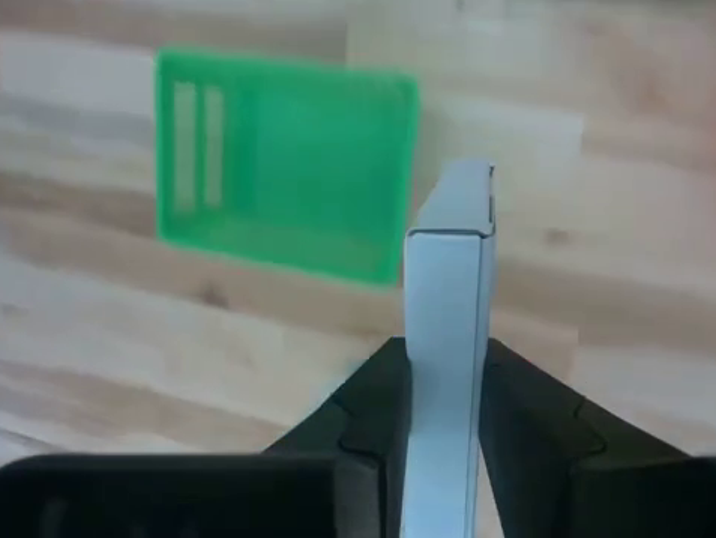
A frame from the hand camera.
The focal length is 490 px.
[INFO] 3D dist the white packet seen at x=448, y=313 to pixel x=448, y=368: 12 mm.
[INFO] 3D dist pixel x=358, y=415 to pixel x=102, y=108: 374 mm.
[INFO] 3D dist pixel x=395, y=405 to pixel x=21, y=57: 429 mm.
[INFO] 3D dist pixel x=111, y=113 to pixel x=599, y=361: 382 mm.
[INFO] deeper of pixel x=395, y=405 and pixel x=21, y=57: Pixel x=21, y=57.
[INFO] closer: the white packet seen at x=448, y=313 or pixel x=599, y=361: The white packet seen at x=448, y=313.
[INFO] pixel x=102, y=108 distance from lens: 365 mm.
